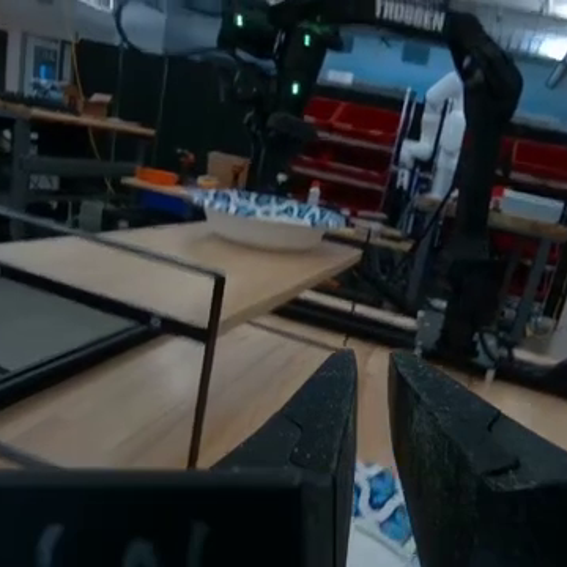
1. how far is the plate near (263, 221) off the gripper centerline, left or right (centimetres)?
8.2 left
2. Suppose you drive the end effector forward by 18 cm. Would you still come up short of the plate near (263, 221)?
Yes
